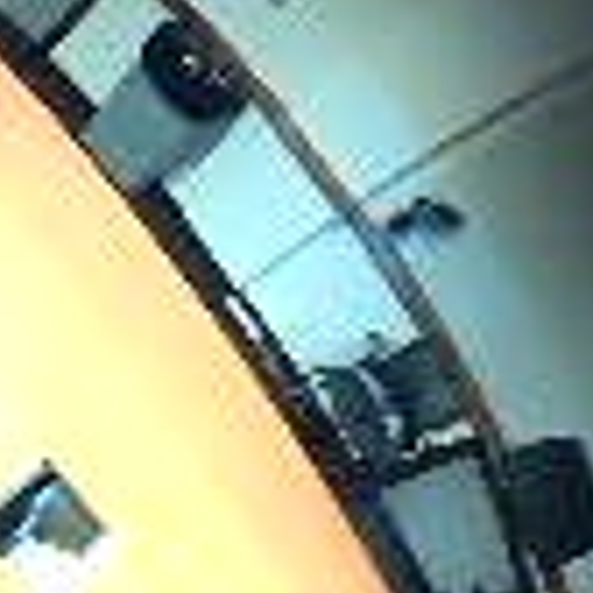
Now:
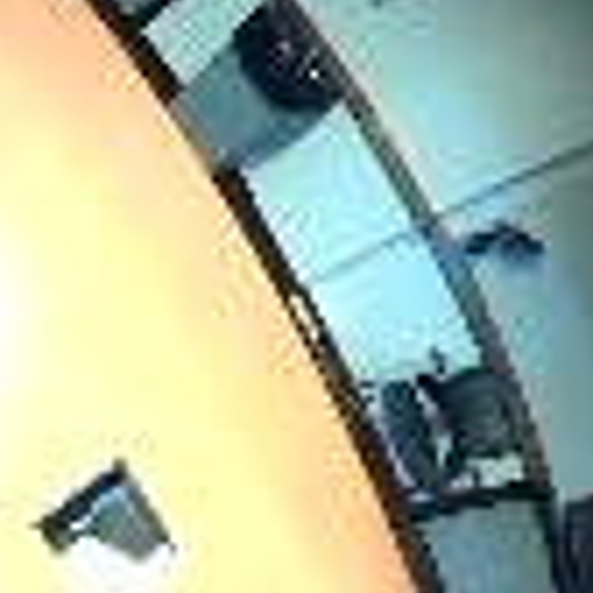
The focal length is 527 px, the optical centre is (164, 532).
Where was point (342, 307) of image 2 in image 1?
[280, 302]
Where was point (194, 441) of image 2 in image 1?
[126, 440]
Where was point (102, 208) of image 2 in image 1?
[14, 235]
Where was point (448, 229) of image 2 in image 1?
[370, 212]
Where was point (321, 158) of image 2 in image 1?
[240, 161]
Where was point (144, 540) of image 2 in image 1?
[83, 534]
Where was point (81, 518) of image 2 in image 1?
[19, 521]
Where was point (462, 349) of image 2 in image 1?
[398, 326]
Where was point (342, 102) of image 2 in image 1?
[252, 103]
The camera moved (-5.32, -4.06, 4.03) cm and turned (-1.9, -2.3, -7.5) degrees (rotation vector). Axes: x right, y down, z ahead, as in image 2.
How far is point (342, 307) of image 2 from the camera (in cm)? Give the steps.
In image 1: (280, 302)
Lens distortion: too large to triangulate
Depth: about 252.3 cm
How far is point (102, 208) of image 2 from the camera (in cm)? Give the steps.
In image 1: (14, 235)
Lens distortion: too large to triangulate
Depth: about 74.9 cm
